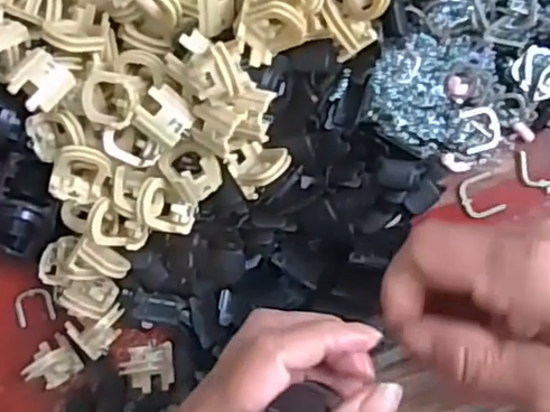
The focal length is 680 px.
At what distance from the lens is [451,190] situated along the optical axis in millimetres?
307

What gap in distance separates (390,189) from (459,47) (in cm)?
7.0

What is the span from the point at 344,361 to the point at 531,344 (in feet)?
0.21

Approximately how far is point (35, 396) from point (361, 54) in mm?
227

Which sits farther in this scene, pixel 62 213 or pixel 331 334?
pixel 62 213

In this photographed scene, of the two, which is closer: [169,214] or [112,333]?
[169,214]

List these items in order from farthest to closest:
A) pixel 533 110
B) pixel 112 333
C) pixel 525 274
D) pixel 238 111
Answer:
pixel 112 333, pixel 533 110, pixel 238 111, pixel 525 274

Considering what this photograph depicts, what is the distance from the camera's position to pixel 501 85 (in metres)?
0.30

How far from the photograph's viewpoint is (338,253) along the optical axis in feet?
1.00

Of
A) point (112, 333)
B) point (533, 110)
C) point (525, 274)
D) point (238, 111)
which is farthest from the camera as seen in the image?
point (112, 333)

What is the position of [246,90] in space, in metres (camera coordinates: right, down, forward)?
(-0.011, -0.046, 0.270)

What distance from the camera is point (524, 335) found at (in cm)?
21.8

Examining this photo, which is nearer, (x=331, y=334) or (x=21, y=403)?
(x=331, y=334)

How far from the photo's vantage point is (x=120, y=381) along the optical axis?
328mm

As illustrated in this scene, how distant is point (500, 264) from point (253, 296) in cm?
12.5

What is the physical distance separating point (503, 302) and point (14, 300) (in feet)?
0.79

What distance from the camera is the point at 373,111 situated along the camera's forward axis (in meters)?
0.30

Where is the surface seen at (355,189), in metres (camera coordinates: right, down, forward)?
(0.036, -0.007, 0.303)

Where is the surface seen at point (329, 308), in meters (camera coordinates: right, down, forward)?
(0.025, 0.047, 0.311)

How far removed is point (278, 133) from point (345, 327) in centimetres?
10.0

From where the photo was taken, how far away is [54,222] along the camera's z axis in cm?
29.8

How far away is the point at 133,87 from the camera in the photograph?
27.2 centimetres

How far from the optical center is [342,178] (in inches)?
11.88
